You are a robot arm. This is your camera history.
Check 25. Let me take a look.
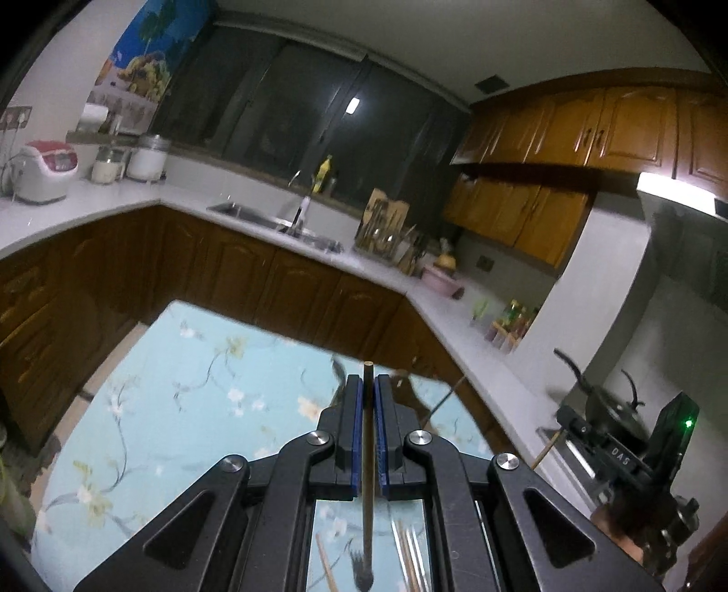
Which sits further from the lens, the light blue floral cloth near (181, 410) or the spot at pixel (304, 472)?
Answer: the light blue floral cloth near (181, 410)
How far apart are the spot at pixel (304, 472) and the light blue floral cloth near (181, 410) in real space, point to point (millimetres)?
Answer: 417mm
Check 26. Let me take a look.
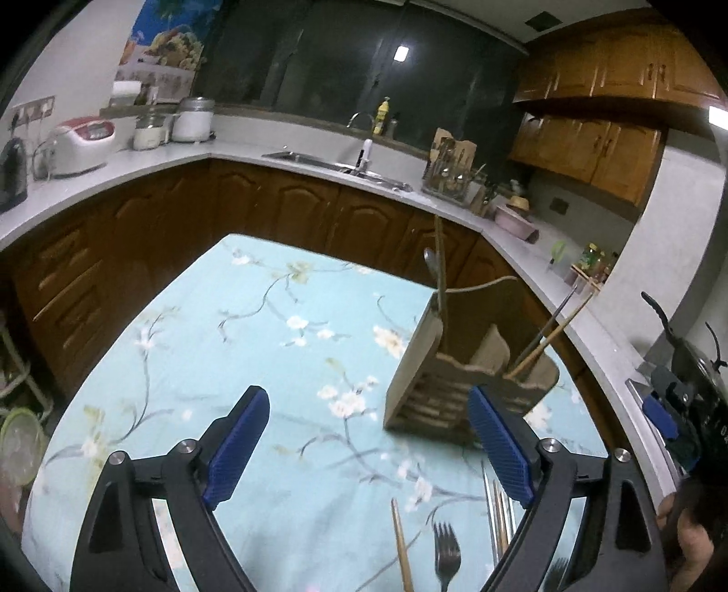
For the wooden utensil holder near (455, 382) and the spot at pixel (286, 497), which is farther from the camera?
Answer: the wooden utensil holder near (455, 382)
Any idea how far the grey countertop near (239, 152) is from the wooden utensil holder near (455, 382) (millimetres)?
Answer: 1587mm
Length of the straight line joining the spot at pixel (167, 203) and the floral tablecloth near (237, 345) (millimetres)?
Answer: 1146mm
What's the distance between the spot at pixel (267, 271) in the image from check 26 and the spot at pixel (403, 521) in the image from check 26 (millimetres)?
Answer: 425mm
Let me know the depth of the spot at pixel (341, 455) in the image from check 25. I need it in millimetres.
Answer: 77mm
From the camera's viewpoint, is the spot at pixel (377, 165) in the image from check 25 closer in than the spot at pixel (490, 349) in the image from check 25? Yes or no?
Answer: no
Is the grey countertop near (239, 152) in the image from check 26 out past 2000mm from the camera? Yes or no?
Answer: no
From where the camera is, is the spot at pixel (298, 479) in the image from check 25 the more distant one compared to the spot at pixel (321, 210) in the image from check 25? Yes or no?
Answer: no
